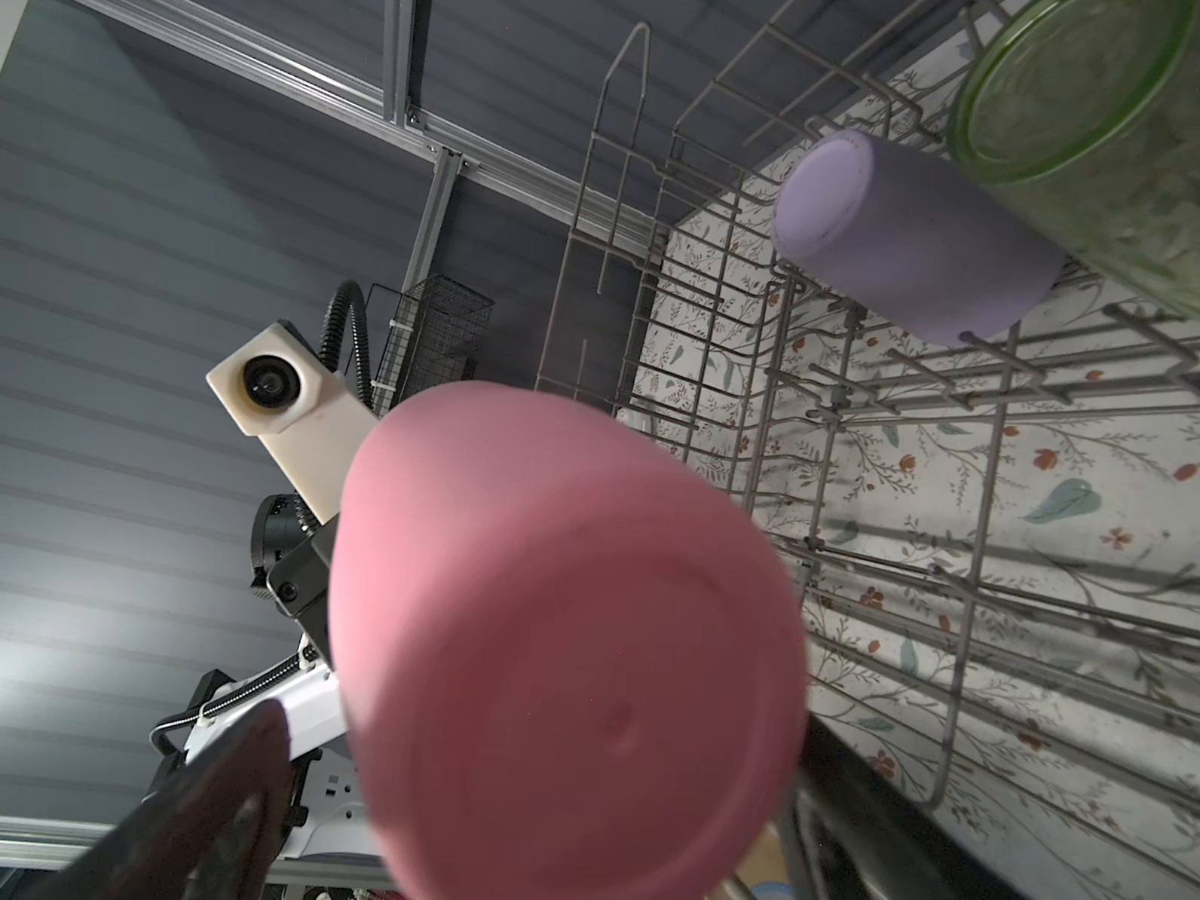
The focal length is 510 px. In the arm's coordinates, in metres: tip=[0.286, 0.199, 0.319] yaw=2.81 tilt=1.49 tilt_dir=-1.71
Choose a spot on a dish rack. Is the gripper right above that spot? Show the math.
Dish rack: at (1014, 502)
Where the gripper would land: right of the image
Gap right in the image ≈ 0.013 m (measured parallel to the ground, though from here the point appears left of the landing spot)
Gap up in the image ≈ 0.161 m
Image right, in the arm's axes = (cos(yaw), sin(yaw)) = (cos(2.81), sin(2.81)) = (-0.946, 0.326)
Image up, in the arm's axes = (-sin(yaw), cos(yaw)) = (-0.326, -0.946)
Move = gap right · image right + gap up · image up = 0.013 · (-0.946, 0.326) + 0.161 · (-0.326, -0.946) = (-0.065, -0.148) m
New position = tip + move = (0.286, 0.199) + (-0.065, -0.148) = (0.221, 0.051) m
Distance to move = √((-0.065)² + (-0.148)²) = 0.162 m
Lined up (within 0.02 m)? 0.162 ≥ 0.02, so no
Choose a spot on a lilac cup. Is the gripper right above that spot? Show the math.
Lilac cup: at (889, 226)
Where the gripper would land: right of the image
Gap right in the image ≈ 0.090 m (measured parallel to the ground, though from here the point appears left of the landing spot)
Gap up in the image ≈ 0.199 m
Image right, in the arm's axes = (cos(yaw), sin(yaw)) = (cos(2.81), sin(2.81)) = (-0.946, 0.326)
Image up, in the arm's axes = (-sin(yaw), cos(yaw)) = (-0.326, -0.946)
Move = gap right · image right + gap up · image up = 0.090 · (-0.946, 0.326) + 0.199 · (-0.326, -0.946) = (-0.150, -0.159) m
New position = tip + move = (0.286, 0.199) + (-0.150, -0.159) = (0.136, 0.040) m
Distance to move = √((-0.150)² + (-0.159)²) = 0.219 m
Lined up (within 0.02 m)? 0.219 ≥ 0.02, so no
